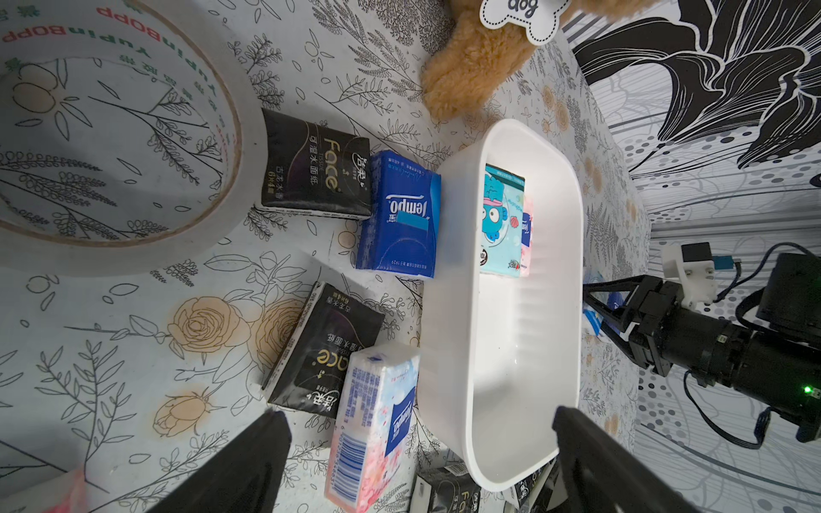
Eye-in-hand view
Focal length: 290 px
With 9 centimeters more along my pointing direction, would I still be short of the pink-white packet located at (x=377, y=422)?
no
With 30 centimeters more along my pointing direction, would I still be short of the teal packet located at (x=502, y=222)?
no
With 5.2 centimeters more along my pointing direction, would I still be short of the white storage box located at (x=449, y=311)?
yes
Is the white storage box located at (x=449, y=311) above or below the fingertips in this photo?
above
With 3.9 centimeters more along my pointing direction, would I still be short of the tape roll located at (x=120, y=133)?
yes
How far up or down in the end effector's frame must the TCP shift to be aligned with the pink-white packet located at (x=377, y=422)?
5.4 centimeters down
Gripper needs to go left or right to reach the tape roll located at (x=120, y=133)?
left
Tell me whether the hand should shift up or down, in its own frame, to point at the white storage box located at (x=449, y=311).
down
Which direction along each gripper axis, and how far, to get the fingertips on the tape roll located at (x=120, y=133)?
13.1 centimeters left, then 7.6 centimeters up, then 7.5 centimeters forward
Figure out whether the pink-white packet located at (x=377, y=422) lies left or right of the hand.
left
